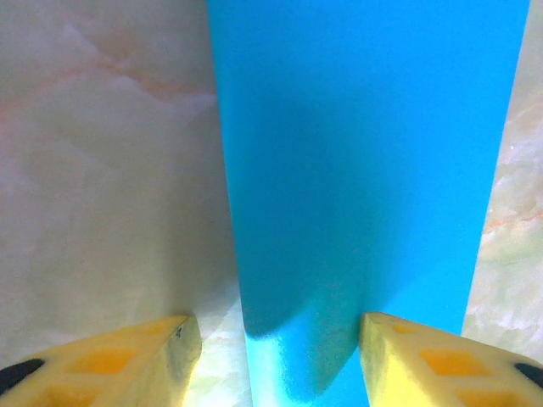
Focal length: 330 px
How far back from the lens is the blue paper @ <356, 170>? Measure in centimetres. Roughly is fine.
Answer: 9 cm
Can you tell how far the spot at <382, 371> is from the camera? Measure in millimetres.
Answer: 77 mm
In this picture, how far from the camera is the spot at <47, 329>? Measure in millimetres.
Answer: 78 mm
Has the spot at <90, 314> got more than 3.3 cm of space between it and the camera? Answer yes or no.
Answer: yes
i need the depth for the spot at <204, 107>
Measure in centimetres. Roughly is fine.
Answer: 7 cm
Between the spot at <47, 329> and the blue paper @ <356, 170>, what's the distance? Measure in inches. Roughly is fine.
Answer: 3 in
